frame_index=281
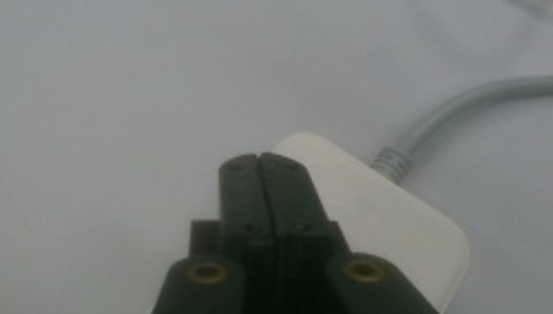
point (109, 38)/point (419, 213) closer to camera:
point (419, 213)
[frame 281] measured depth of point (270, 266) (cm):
8.2
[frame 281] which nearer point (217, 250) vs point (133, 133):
point (217, 250)
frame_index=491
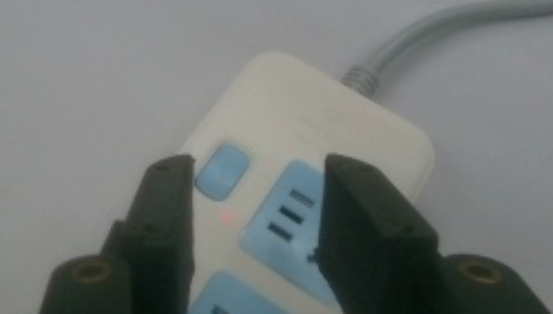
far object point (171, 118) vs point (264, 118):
point (171, 118)
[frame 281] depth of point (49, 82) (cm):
19.3
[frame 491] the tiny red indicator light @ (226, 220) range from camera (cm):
14.4
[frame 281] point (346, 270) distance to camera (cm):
7.5
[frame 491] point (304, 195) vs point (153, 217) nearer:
point (153, 217)
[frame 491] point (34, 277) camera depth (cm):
15.7
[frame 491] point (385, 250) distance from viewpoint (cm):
7.5
